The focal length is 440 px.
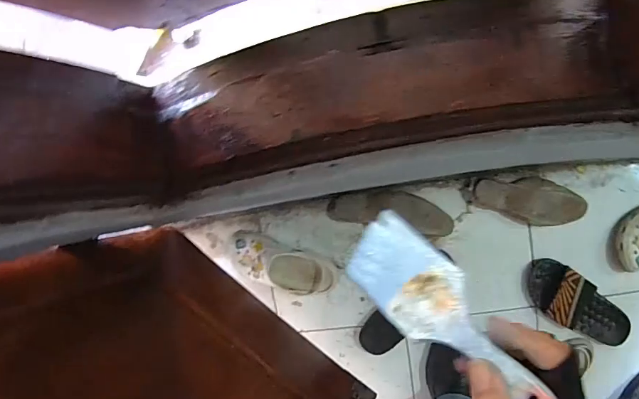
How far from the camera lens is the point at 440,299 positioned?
0.288m

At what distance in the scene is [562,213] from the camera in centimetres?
80.9

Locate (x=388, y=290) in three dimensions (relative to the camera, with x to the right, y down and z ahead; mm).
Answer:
(52, 67, 321)

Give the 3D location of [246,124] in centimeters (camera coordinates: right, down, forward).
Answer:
(-5.8, -6.1, 34.4)

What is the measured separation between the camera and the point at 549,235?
84.5 centimetres

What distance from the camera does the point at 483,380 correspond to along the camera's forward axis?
0.787 feet

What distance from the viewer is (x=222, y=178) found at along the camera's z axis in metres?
0.376

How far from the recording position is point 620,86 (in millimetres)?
256

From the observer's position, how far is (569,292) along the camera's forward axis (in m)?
0.778

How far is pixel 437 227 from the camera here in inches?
34.98

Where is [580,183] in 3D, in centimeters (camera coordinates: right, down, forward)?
(55.9, -5.6, 83.1)

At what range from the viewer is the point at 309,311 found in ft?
3.293
